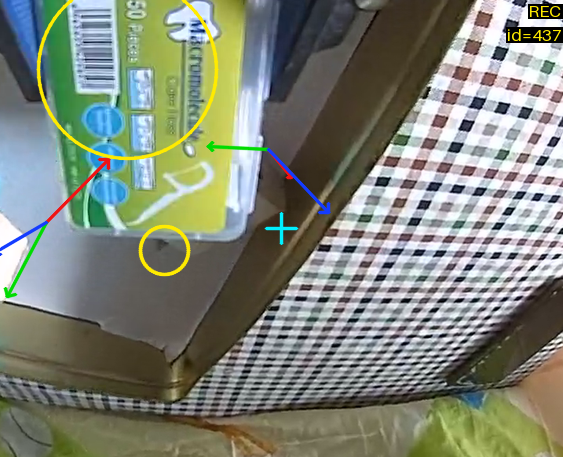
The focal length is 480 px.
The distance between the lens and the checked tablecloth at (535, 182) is 0.23 meters.
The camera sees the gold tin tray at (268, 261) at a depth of 0.19 meters.
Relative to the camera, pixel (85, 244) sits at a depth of 0.22 meters.
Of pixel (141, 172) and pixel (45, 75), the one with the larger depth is pixel (141, 172).
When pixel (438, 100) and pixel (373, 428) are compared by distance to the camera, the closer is pixel (438, 100).
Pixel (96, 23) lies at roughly 0.09 meters from the camera.
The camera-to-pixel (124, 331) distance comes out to 0.27 meters.
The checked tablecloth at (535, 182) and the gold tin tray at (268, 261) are 0.15 meters apart.
